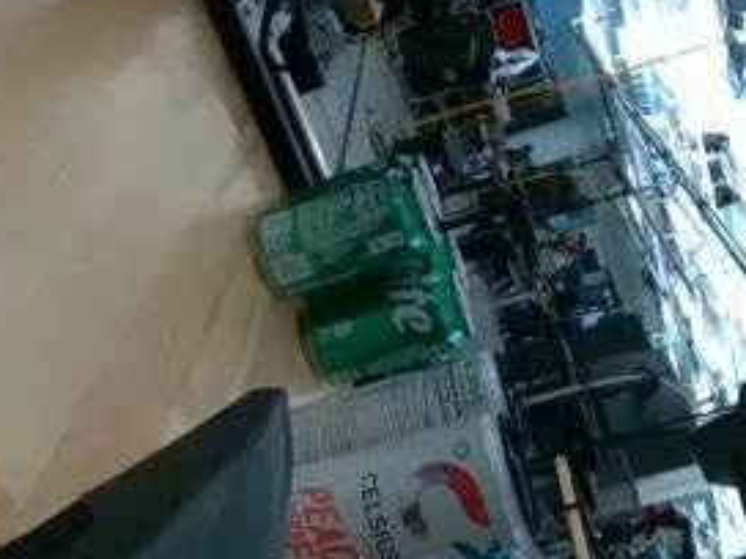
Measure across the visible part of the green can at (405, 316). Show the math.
Actual size ~ 12.1 cm
Endpoints: (314, 353), (464, 293)
Apparent size = sqrt((464 - 314)**2 + (353 - 293)**2) = 162 px
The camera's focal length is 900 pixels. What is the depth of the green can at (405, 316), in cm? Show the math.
Distance from the camera = focal length * actual size / apparent size = 900 * 12.1 / 162 = 67.2 cm
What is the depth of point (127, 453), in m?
0.383
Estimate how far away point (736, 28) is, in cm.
482.9
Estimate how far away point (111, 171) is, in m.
0.449
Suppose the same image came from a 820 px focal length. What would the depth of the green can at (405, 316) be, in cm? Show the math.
Distance from the camera = focal length * actual size / apparent size = 820 * 12.1 / 162 = 61.2 cm
